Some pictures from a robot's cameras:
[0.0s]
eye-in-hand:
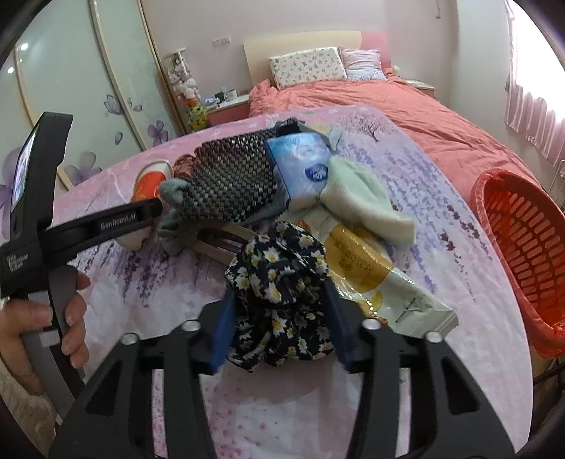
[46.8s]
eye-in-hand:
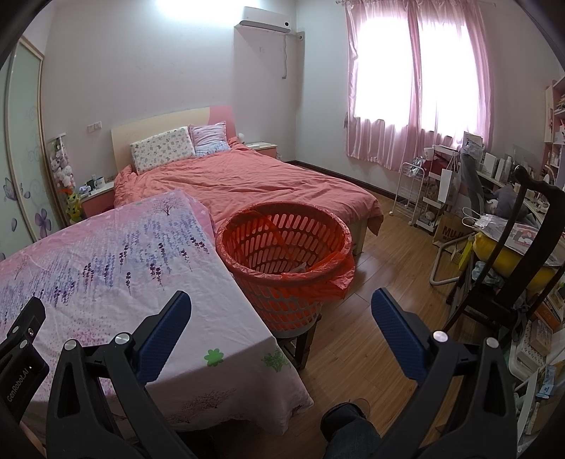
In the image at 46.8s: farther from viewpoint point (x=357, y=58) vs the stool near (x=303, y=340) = point (x=357, y=58)
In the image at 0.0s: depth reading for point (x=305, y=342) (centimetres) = 9.8
